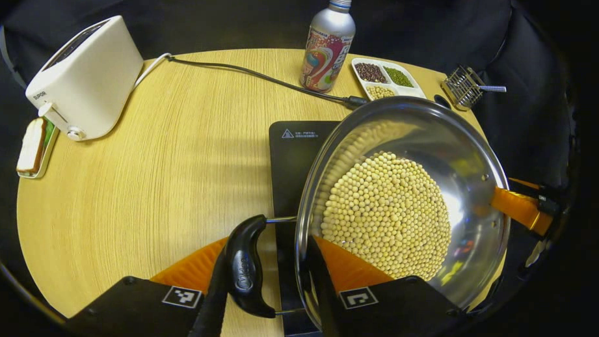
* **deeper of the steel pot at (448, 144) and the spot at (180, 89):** the spot at (180, 89)
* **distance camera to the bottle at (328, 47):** 23.7cm
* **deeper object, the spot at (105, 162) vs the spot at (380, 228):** the spot at (105, 162)
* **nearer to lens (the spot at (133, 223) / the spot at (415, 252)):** the spot at (415, 252)
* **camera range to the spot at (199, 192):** 25.2cm
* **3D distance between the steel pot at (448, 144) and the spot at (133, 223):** 42.0cm
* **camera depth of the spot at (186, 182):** 25.3cm
